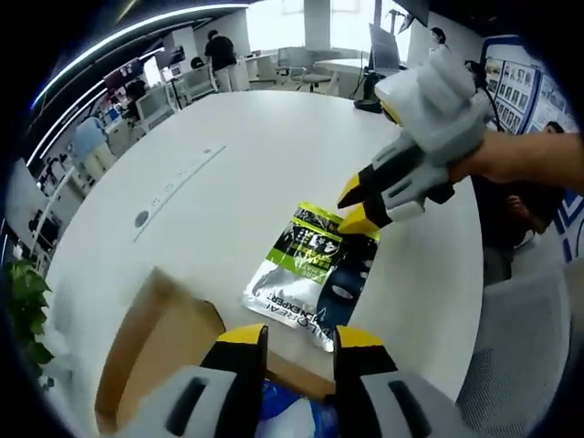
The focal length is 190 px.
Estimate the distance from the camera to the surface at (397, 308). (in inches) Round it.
8 in
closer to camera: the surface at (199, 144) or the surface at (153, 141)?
the surface at (199, 144)
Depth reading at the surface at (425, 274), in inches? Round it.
8 in
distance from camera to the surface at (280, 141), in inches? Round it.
15 in
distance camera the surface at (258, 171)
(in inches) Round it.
13 in
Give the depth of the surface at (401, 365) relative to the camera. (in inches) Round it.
6 in
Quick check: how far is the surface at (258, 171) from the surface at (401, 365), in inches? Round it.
14 in
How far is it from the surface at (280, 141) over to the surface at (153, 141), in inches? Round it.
21 in
